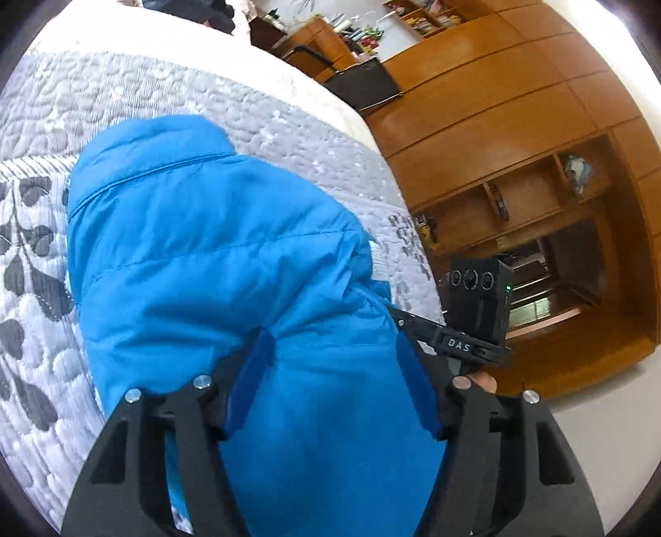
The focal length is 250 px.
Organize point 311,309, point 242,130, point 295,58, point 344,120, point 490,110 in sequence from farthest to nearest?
point 295,58
point 490,110
point 344,120
point 242,130
point 311,309

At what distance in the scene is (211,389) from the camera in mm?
66

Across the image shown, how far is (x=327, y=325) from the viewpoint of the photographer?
0.408 feet

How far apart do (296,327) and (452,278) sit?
0.613 feet

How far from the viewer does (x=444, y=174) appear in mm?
1271

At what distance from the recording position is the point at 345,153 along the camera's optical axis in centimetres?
41.0

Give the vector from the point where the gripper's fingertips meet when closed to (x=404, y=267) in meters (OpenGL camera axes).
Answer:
(0.131, 0.043, -0.318)

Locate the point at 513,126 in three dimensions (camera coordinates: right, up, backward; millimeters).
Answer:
(1014, 812, -970)

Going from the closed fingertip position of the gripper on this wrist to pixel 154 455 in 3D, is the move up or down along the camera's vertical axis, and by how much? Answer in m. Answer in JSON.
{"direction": "down", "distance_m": 0.019}

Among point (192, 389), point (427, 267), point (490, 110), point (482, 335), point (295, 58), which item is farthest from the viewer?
point (295, 58)

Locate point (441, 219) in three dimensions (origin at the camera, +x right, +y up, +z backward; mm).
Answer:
(736, 348, -1587)

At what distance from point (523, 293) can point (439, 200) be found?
2.941 metres

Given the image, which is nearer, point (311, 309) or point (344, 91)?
point (311, 309)

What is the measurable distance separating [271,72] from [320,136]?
0.488 ft

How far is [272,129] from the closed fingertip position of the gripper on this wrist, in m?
0.259

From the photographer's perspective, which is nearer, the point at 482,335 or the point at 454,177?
the point at 482,335

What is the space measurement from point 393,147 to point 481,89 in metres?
0.711

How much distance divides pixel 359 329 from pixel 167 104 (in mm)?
246

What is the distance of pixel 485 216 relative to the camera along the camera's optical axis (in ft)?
4.608

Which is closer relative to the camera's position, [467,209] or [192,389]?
[192,389]

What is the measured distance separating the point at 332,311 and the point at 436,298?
50.3 cm

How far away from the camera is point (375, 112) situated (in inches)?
56.66

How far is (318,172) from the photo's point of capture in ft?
1.045

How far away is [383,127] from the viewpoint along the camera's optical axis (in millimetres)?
1426

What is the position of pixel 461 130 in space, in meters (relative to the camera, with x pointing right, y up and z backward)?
(0.744, 0.809, -1.159)

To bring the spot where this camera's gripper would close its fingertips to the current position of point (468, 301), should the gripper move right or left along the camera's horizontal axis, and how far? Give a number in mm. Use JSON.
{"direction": "right", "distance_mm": 126}

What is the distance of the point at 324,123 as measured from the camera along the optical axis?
39.3cm
